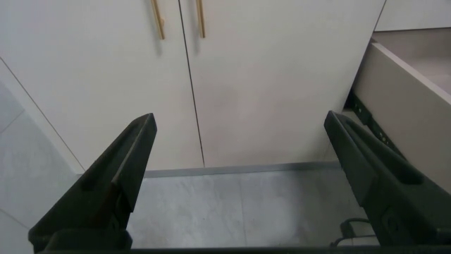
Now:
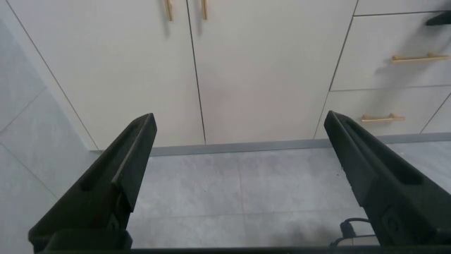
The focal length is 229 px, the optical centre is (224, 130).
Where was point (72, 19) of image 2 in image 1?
[47, 36]
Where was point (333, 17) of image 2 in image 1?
[351, 32]
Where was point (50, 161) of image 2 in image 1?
[28, 194]
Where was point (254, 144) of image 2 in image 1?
[257, 165]
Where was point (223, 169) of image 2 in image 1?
[223, 193]
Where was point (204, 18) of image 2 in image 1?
[202, 36]
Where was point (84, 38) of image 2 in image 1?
[64, 57]
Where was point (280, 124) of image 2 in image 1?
[287, 146]
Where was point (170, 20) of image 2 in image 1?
[162, 37]
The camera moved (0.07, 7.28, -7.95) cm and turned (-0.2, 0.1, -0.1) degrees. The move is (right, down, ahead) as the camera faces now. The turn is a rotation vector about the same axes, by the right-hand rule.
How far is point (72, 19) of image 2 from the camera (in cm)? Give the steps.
In image 1: (47, 36)
Lens distortion: small
With the camera's turn undone = (47, 36) rotated by (0.2, -0.1, 0.1) degrees = (46, 35)
Parallax in x = 46 - 72 = -26 px
Pixels from centre = 46 - 224 = -178 px
Depth = (focal length * move right - pixels from centre * move ahead) / parallax = (229 * 0.07 - (-178) * (-7.95)) / (-26) = (16.03 - 1415.1) / (-26) = -1399.07 / (-26) = 53.8 cm
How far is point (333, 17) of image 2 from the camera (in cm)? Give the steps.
In image 1: (351, 32)
Lens distortion: small
With the camera's turn undone = (351, 32) rotated by (0.2, -0.1, 0.1) degrees = (351, 31)
Parallax in x = 351 - 333 = 18 px
Pixels from centre = 351 - 224 = 127 px
Depth = (focal length * move right - pixels from centre * move ahead) / parallax = (229 * 0.07 - 127 * (-7.95)) / 18 = (16.03 - (-1009.65)) / 18 = 1025.68 / 18 = 57.0 cm
